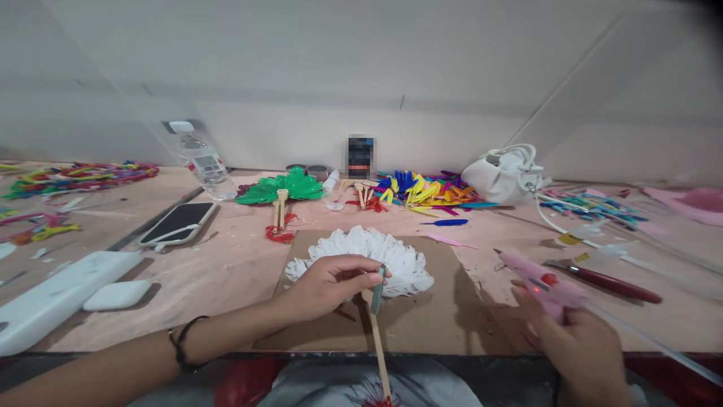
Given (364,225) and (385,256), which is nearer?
(385,256)

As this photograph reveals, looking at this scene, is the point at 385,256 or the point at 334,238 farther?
the point at 334,238

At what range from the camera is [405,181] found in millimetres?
571

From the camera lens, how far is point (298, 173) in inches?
21.62

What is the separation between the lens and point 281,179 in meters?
0.531

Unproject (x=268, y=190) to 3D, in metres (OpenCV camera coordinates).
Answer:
(-0.231, -0.054, 0.481)

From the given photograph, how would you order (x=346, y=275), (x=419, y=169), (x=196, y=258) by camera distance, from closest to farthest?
(x=346, y=275) < (x=196, y=258) < (x=419, y=169)

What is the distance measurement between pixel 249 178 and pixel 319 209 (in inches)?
11.97

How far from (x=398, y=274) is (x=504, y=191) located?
0.426m

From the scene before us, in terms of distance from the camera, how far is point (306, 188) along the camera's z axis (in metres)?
0.505

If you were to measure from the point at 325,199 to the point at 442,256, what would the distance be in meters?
0.325

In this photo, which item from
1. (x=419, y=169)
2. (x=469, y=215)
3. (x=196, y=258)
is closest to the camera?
(x=196, y=258)

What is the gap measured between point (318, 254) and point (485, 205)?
1.581 feet

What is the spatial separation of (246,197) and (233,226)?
11.7cm

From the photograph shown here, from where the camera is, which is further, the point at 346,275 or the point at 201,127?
the point at 201,127

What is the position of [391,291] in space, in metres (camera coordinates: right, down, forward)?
(0.055, 0.170, 0.271)

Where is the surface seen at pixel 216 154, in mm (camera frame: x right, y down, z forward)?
(-304, -147, 393)

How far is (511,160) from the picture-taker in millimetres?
512

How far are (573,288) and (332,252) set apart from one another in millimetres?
307

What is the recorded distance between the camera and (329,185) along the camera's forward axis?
1.775 feet

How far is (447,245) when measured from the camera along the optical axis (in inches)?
14.80

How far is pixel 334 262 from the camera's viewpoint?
0.211 metres

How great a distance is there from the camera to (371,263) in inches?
8.35
